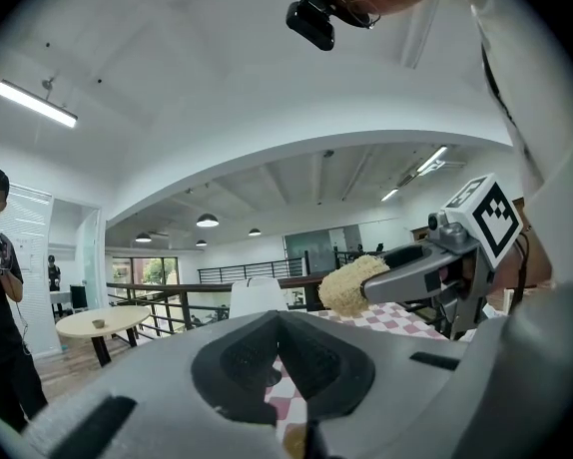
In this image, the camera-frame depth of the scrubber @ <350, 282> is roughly 15 cm.
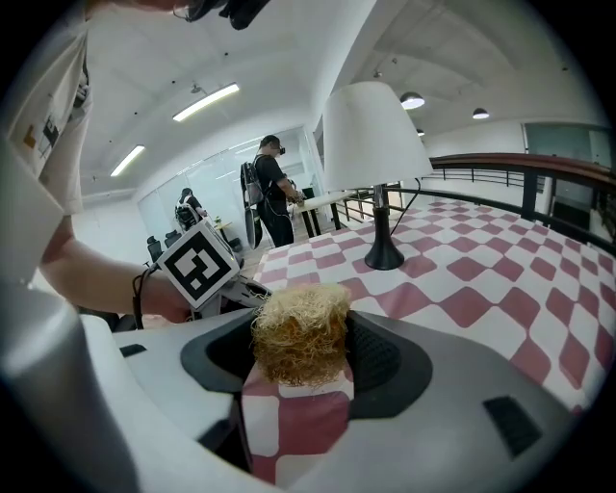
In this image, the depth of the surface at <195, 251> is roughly 12 cm.
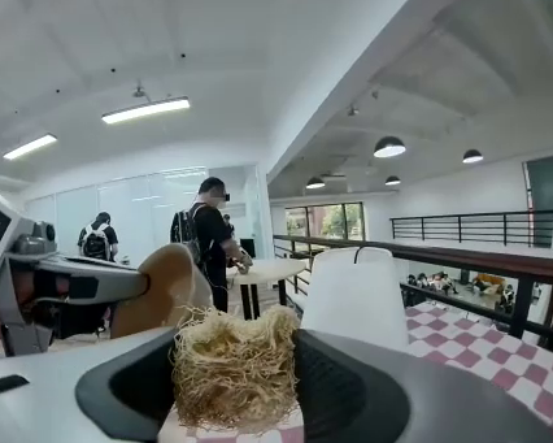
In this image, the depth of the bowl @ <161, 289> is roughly 17 cm.
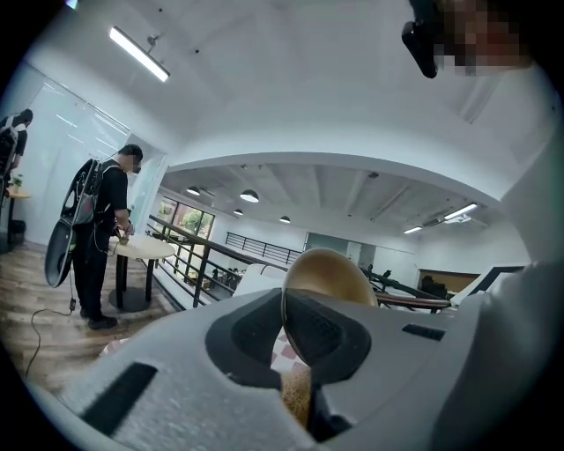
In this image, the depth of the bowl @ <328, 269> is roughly 14 cm.
